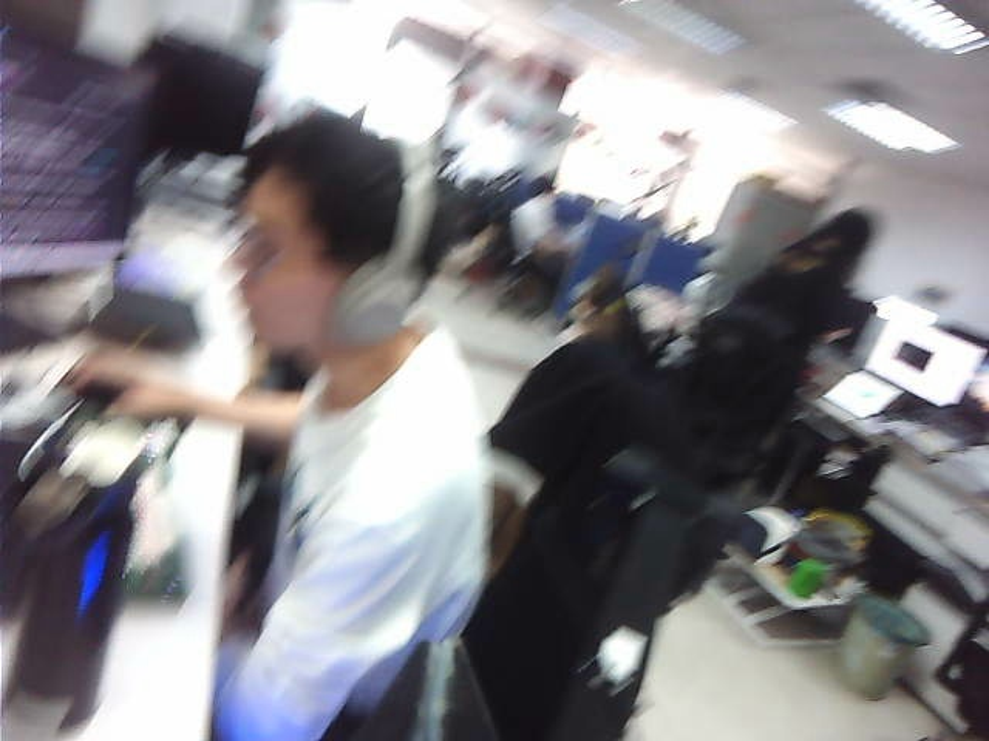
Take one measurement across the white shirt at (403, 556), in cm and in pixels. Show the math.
True size ≈ 28.0 cm
Edges: (281, 520), (481, 579)
Apparent size = √((481 − 281)² + (579 − 520)²) = 209 px
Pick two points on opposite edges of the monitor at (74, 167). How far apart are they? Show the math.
True size ≈ 38.3 cm
Edges: (74, 53), (74, 269)
Apparent size = 269 − 53 = 216 px
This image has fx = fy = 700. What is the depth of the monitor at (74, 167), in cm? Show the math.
Distance from the camera = focal length × true size / apparent size = 700 × 38.3 / 216 = 124.1 cm
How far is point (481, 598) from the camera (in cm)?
101.4
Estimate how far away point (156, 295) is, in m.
1.49
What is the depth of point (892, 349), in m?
3.80
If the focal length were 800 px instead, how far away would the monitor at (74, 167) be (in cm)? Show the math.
Distance from the camera = focal length × true size / apparent size = 800 × 38.3 / 216 = 141.9 cm
